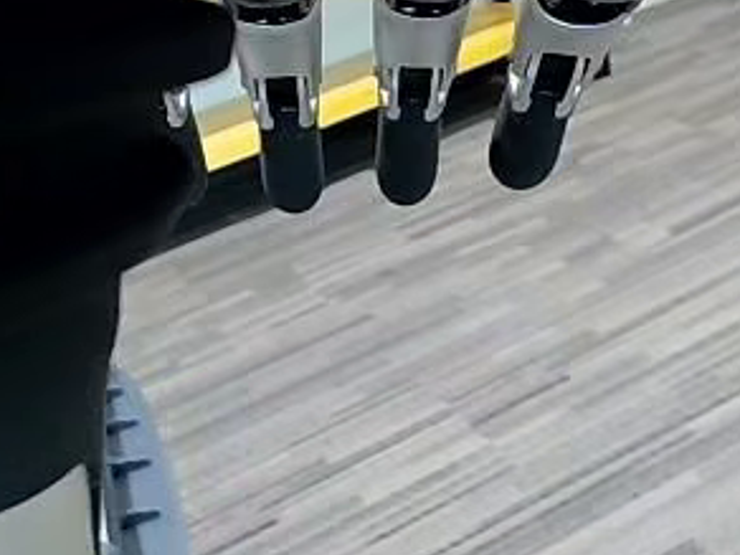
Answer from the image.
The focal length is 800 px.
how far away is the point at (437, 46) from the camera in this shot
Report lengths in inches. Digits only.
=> 6
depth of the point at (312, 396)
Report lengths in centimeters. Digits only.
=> 100
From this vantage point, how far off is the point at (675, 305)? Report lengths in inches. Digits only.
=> 38
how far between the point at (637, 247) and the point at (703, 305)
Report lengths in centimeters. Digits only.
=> 18
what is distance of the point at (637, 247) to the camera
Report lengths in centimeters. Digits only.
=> 111
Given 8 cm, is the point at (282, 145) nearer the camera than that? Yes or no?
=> no
